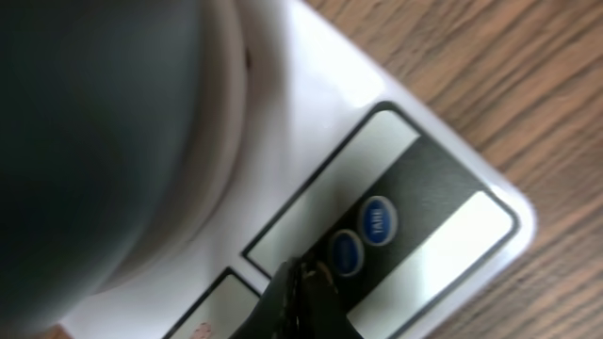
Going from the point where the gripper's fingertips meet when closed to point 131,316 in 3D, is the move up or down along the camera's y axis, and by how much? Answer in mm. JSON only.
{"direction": "down", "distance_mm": 21}

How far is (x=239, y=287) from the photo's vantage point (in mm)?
103

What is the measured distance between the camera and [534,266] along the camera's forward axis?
101 millimetres

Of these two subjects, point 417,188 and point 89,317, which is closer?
point 417,188

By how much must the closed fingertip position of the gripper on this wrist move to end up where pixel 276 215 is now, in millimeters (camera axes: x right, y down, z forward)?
(-8, -19, 2)

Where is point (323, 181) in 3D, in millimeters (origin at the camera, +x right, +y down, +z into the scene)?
(6, 3, 94)

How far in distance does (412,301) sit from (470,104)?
0.221 ft

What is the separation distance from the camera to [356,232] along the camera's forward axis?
95 mm

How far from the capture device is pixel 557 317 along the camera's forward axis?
101 mm

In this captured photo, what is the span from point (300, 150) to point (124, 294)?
85 mm

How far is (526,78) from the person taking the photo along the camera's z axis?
9.8cm

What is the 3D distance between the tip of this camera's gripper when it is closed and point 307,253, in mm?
8

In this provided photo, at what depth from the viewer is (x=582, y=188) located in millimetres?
96

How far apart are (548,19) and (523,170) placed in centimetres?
4.8

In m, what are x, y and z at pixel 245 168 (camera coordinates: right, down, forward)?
(-0.018, -0.001, 0.097)

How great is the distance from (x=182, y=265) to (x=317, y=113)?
6.9 cm

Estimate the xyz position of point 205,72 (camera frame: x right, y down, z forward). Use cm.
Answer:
(-2.5, -2.6, 7.9)

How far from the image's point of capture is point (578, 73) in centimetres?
9.4

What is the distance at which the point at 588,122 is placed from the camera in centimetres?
9.5

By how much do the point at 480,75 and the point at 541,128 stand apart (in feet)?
0.084

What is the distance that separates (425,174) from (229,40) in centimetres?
6.7

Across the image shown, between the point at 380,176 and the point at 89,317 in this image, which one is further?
the point at 89,317

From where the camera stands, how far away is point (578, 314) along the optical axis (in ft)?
0.326

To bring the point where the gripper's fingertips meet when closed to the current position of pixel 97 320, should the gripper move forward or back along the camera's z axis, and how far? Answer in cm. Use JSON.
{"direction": "forward", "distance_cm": 2.1}
